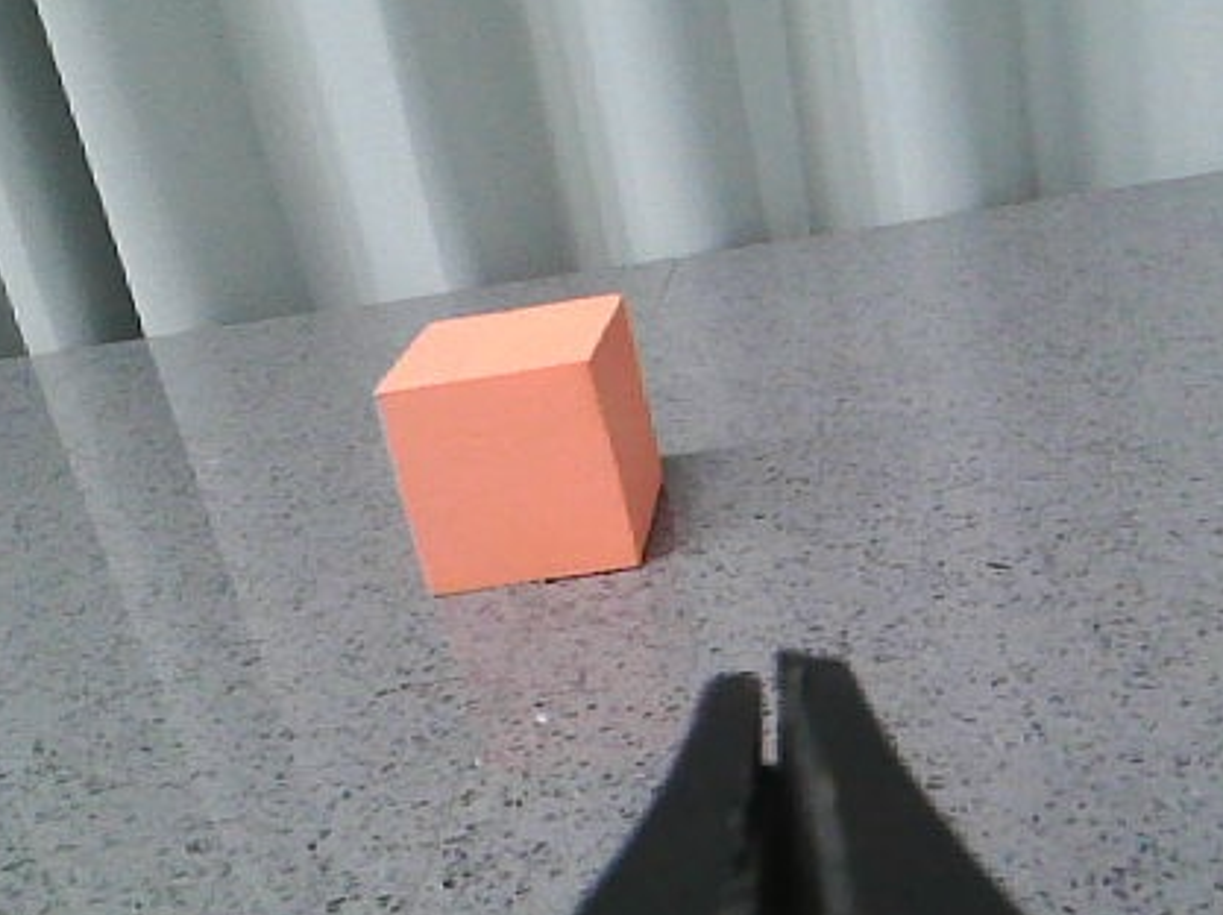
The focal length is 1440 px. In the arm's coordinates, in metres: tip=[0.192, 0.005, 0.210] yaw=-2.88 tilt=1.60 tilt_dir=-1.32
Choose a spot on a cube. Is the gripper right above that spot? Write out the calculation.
Cube: pixel (517, 420)
Spot straight below the gripper: below the image
Offset right in the image ≈ -0.077 m
Offset up in the image ≈ 0.260 m
Image right, in the arm's axes = (cos(yaw), sin(yaw)) = (cos(-2.88), sin(-2.88)) = (-0.966, -0.259)
Image up, in the arm's axes = (-sin(yaw), cos(yaw)) = (0.259, -0.966)
Move = offset right × image right + offset up × image up = -0.077 × (-0.966, -0.259) + 0.260 × (0.259, -0.966) = (0.142, -0.231) m
New position = tip + move = (0.192, 0.005) + (0.142, -0.231) = (0.334, -0.226) m
Length of the move = √(0.142² + (-0.231)²) = 0.271 m
Lined up (within 0.02 m)? 0.271 ≥ 0.02, so no
